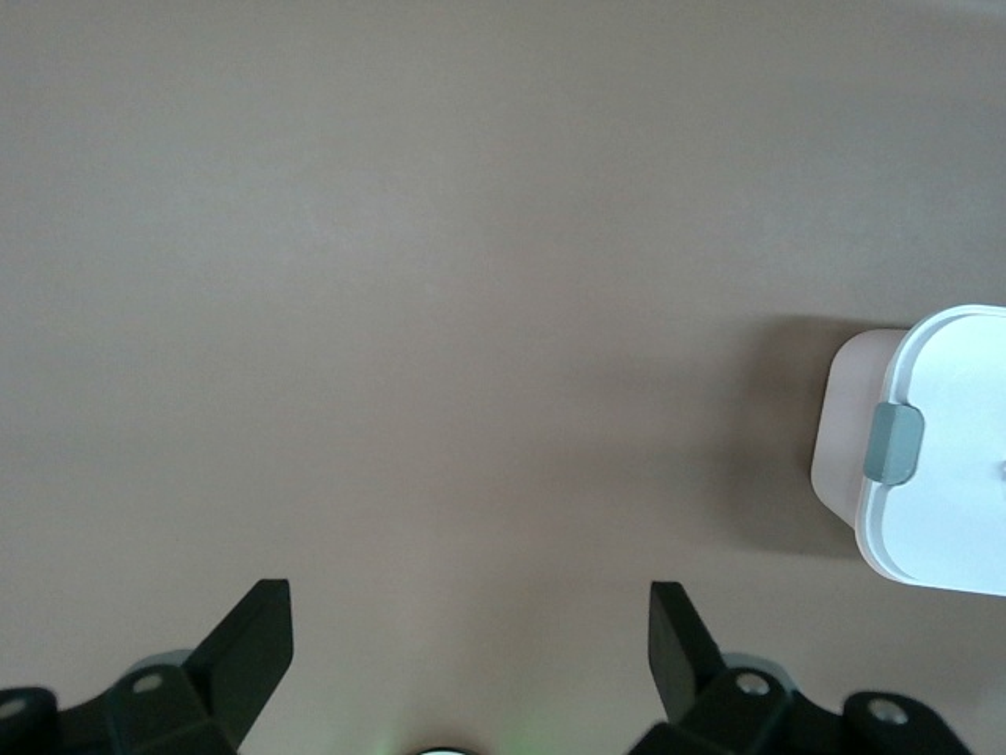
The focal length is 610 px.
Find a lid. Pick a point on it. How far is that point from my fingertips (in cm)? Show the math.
Where the fingertips would meet: at (469, 614), depth ≈ 16.4 cm
Lid: at (931, 519), depth ≈ 50.5 cm
Forward = object depth - fingertip depth = 50.5 - 16.4 = 34.1 cm
Right of the fingertips ≈ 36.5 cm
Down from the fingertips ≈ 5.1 cm
Straight-line distance = √(forward² + right² + down²) = √(34.1² + 36.5² + 5.1²) = 50.2 cm
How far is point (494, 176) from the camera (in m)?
0.601
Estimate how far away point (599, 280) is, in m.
0.620
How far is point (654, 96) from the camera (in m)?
0.594
